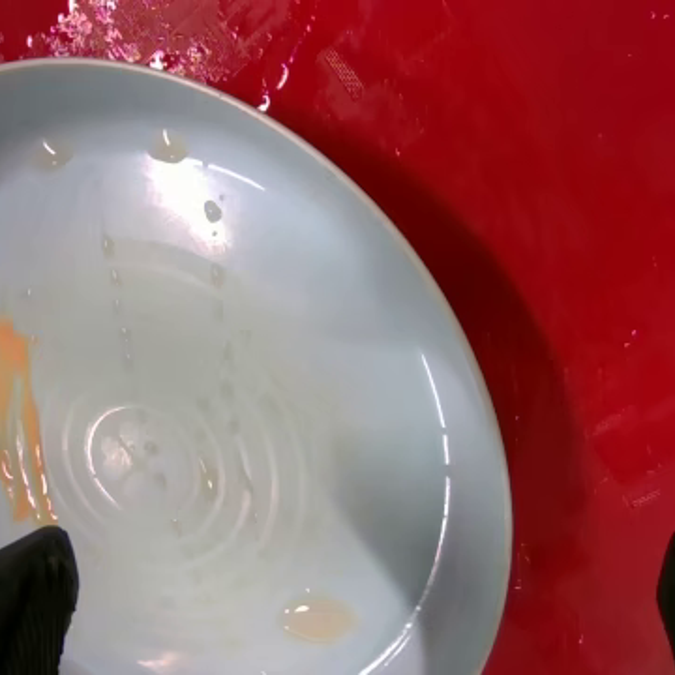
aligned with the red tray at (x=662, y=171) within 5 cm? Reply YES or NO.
NO.
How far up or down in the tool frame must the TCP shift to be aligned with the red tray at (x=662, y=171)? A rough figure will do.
The up/down offset of the red tray at (x=662, y=171) from the tool axis, in gripper coordinates, is 2 in up.
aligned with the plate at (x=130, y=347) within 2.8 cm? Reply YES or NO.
NO.
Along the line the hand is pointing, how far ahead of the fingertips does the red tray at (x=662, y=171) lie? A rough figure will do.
The forward distance from the fingertips along the gripper's axis to the red tray at (x=662, y=171) is 2 in.
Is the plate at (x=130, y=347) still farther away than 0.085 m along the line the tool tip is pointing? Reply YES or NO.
NO.
